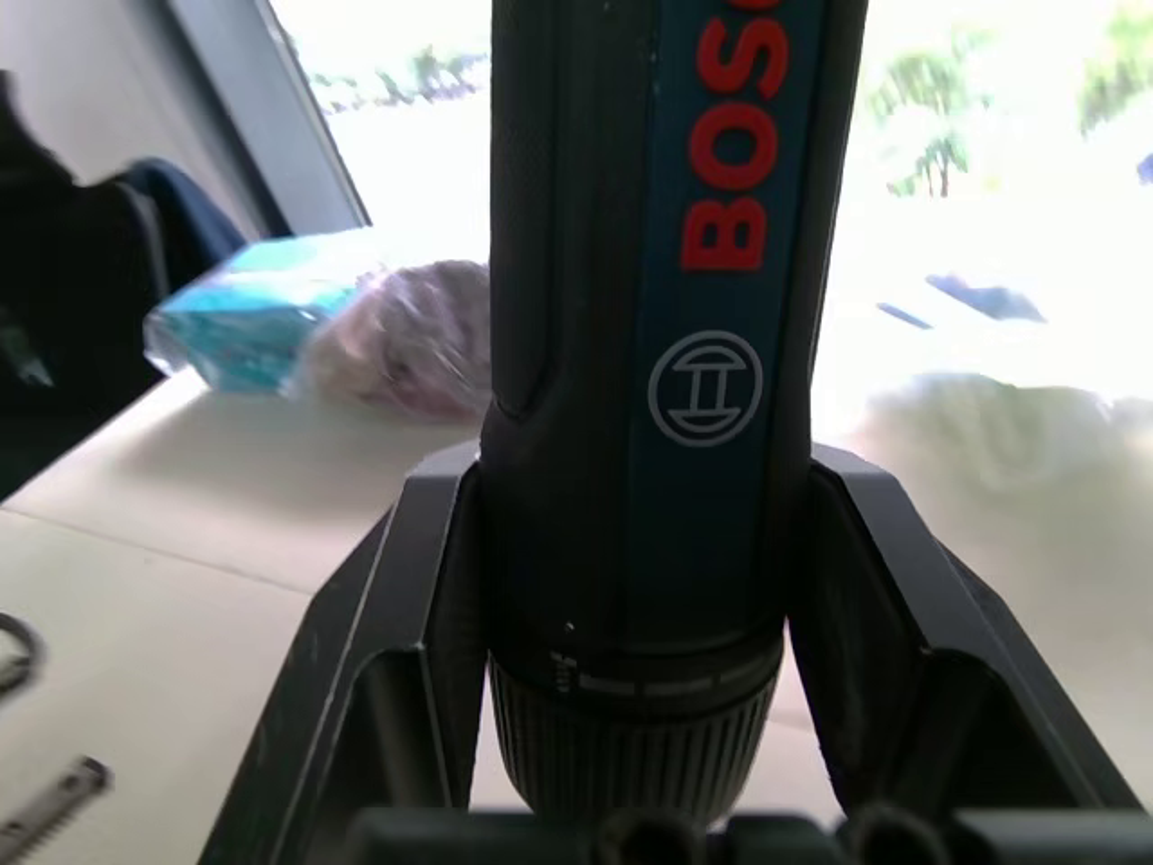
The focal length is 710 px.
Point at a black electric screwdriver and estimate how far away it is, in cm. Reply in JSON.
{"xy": [671, 134], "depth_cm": 5.8}
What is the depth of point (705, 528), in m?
0.070
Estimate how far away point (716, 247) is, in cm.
6.1
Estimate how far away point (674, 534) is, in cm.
7.0
